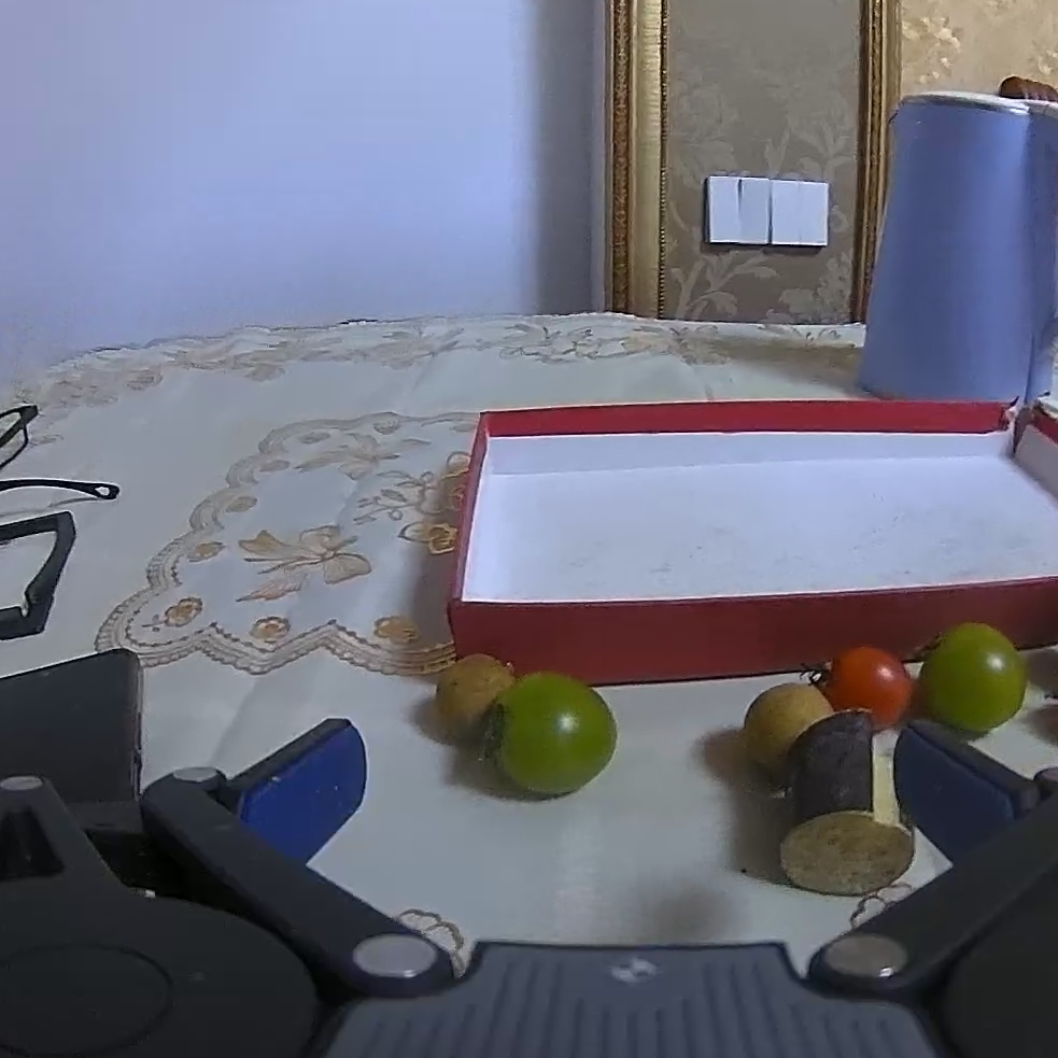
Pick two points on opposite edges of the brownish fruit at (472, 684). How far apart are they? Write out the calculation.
Actual size ≈ 2.6 cm
Endpoints: (444, 727), (491, 657)
Size in the image = sqrt((491 - 444)^2 + (727 - 657)^2) = 84 px
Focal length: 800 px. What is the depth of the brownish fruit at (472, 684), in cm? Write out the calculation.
Distance = focal length * actual size / size in the image = 800 * 2.6 / 84 = 24.8 cm
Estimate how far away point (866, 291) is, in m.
1.092
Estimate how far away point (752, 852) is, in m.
0.200
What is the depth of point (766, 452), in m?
0.434
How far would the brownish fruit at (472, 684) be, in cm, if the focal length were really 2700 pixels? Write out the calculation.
Distance = focal length * actual size / size in the image = 2700 * 2.6 / 84 = 83.6 cm
